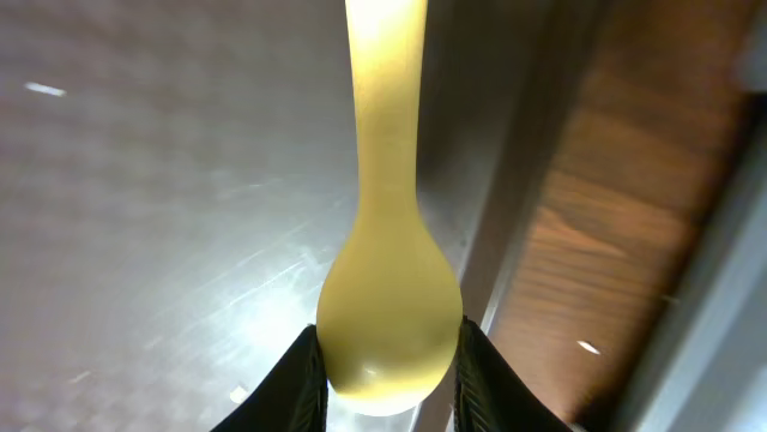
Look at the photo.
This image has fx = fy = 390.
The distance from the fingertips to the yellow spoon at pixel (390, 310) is 0.018 m.
